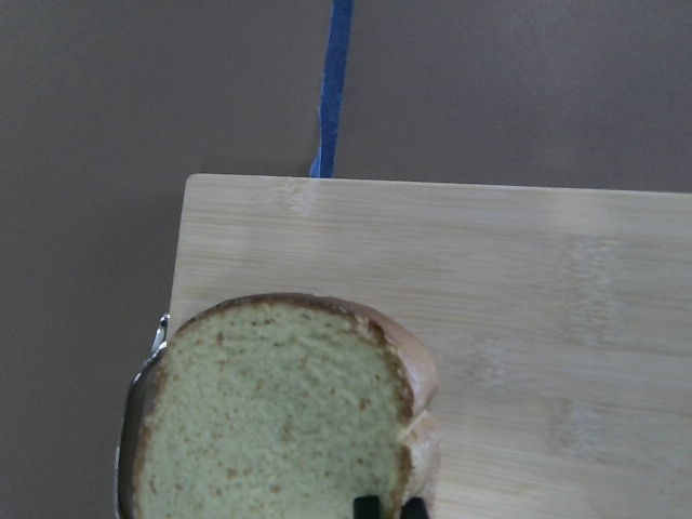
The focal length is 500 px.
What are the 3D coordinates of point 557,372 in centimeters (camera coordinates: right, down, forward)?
(7.4, 4.0, 17.6)

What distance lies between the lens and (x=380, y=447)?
0.131 metres

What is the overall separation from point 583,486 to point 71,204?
0.828 ft

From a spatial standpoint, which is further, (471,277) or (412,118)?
(412,118)

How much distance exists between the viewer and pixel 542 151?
0.656ft

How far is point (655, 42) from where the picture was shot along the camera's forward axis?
7.68 inches

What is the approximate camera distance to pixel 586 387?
173mm

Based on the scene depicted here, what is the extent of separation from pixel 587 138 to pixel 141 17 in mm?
218

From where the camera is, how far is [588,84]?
19.9cm

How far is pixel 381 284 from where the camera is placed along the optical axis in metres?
0.192

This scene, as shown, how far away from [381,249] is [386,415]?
78mm

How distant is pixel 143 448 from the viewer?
0.148 meters

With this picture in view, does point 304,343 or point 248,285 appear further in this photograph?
point 248,285

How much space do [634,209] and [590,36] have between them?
76mm

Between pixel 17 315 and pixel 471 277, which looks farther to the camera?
pixel 17 315

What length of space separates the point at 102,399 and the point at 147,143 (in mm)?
123

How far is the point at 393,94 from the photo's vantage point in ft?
0.711

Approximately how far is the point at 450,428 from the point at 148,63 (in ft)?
0.715

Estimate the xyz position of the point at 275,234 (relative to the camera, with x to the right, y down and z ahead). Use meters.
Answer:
(-0.030, -0.010, 0.205)

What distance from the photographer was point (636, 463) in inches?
6.61

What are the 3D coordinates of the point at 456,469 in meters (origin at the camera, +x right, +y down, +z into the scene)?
(0.039, 0.076, 0.180)

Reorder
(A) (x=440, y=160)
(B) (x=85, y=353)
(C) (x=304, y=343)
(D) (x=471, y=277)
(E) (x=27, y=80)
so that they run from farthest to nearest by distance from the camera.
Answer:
1. (E) (x=27, y=80)
2. (B) (x=85, y=353)
3. (A) (x=440, y=160)
4. (D) (x=471, y=277)
5. (C) (x=304, y=343)

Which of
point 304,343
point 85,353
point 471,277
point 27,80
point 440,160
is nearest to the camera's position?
point 304,343
